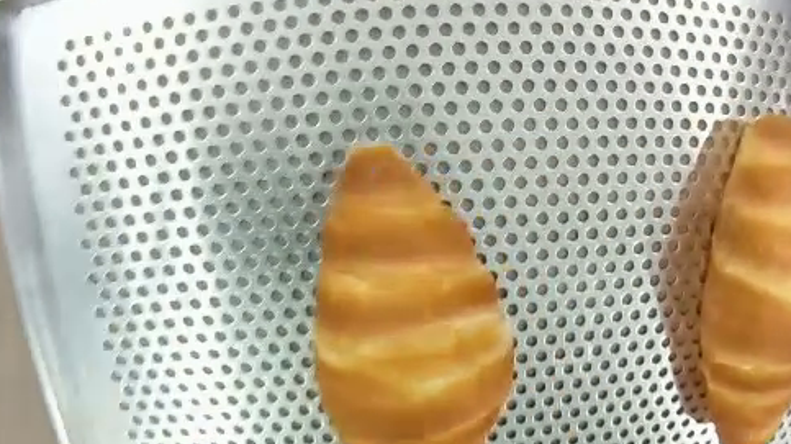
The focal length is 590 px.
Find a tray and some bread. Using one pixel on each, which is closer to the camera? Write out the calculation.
Tray: at (177, 151), depth ≈ 20.0 cm
Bread: at (413, 338), depth ≈ 18.0 cm
Comparison: 18.0 < 20.0
Answer: bread
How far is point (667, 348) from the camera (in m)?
0.232
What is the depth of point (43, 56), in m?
0.185
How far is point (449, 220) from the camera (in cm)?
18.6
